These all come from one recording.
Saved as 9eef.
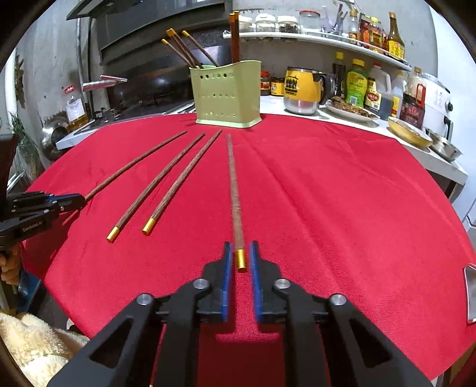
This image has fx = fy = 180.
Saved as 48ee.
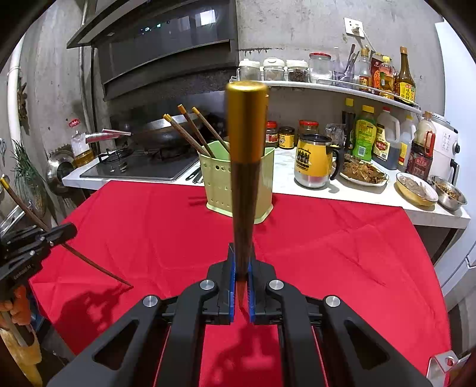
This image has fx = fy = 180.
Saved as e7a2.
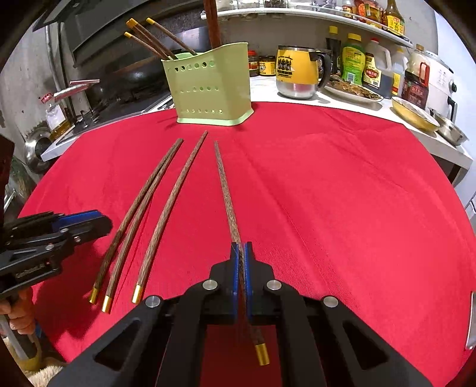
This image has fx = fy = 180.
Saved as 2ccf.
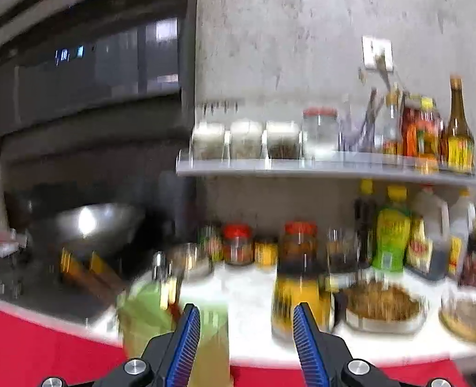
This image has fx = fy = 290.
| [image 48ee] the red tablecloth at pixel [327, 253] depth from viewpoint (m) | 0.283 |
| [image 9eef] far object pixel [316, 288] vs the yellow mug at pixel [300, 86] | yellow mug at pixel [300, 86] |
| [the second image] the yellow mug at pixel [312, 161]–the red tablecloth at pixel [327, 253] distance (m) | 0.231 |
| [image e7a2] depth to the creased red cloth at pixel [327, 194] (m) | 0.167 |
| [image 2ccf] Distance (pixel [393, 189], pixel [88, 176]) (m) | 0.926 |
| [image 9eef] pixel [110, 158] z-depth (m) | 0.286 |
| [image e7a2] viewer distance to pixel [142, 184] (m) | 0.204 |
